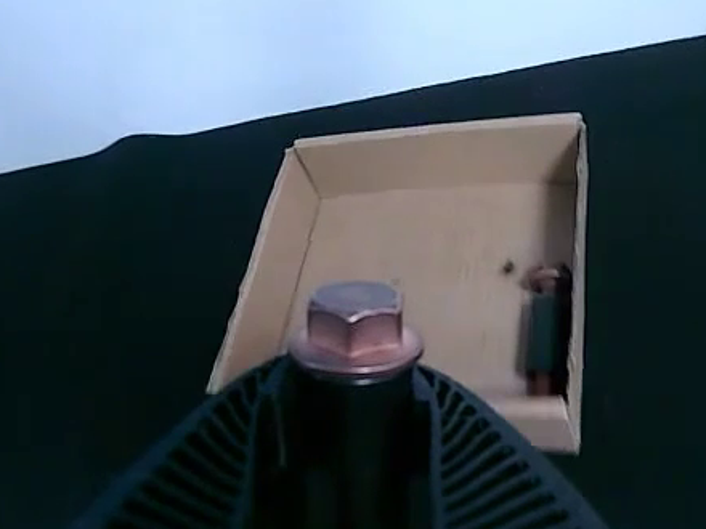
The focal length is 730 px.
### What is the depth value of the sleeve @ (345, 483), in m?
0.123 meters, roughly.

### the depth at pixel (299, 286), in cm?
38.5 centimeters, roughly.

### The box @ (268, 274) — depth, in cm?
Somewhere near 36.1 centimeters.

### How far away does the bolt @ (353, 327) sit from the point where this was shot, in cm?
I'd say 11.4 centimeters.

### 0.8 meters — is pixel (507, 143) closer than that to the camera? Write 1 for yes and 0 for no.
1

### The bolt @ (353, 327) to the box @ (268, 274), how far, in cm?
Around 25.0 centimeters, point to point.

